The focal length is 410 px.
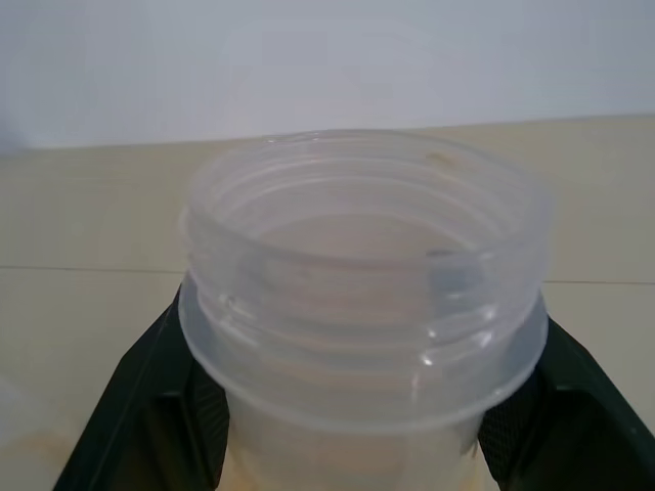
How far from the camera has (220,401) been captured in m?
0.067

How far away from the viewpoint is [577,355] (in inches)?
2.59

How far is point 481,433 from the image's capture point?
76mm

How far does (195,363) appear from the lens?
64 mm

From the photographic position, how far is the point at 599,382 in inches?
2.46

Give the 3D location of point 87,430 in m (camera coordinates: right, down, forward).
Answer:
(-0.034, 0.027, 0.058)

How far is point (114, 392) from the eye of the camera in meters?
0.060

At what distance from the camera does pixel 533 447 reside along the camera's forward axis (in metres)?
0.065

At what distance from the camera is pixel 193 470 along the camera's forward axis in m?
0.065
